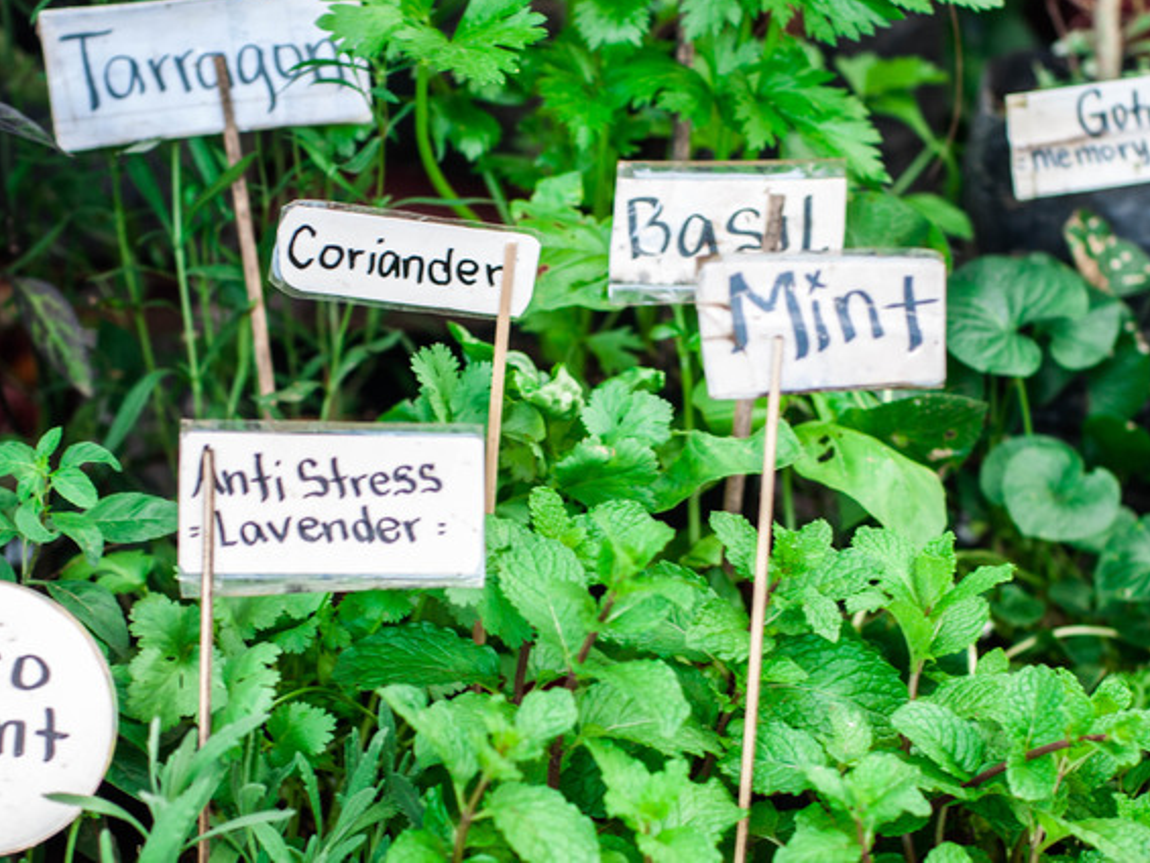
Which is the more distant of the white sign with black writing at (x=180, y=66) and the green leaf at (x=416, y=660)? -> the white sign with black writing
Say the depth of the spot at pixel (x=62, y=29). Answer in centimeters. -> approximately 61.3 cm
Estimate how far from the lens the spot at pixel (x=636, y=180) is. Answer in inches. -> approximately 21.7 in
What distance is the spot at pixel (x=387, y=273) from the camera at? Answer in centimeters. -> approximately 54.6 cm
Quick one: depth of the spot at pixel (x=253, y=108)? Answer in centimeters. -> approximately 62.9 cm
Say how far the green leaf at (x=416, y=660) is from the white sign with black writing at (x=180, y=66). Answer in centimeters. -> approximately 26.2 cm
